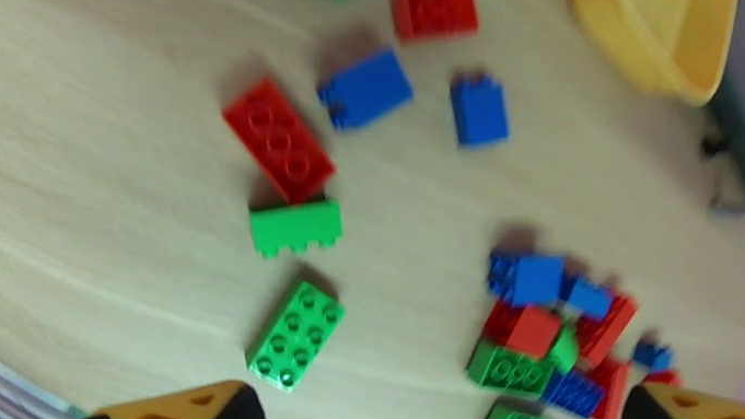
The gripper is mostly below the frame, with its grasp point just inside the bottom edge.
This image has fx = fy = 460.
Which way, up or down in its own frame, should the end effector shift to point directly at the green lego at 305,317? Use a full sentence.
In the gripper's own frame, pointing straight at the green lego at 305,317 requires the gripper to move down.
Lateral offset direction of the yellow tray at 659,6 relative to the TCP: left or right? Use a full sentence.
The side of the gripper that the yellow tray at 659,6 is on is the right.
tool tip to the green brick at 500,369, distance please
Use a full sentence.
The green brick at 500,369 sits 23.8 cm from the gripper's fingertips.
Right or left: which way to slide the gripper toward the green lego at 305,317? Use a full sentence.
With the gripper as reference, the green lego at 305,317 sits to the left.
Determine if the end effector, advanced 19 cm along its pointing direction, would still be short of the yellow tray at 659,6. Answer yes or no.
Yes
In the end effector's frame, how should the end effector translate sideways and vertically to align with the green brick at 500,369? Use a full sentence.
The alignment correction needed for the green brick at 500,369 in the gripper frame is 4.2 cm to the right and 17.3 cm down.
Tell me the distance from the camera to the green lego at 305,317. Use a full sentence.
The camera is separated from the green lego at 305,317 by 24.4 cm.
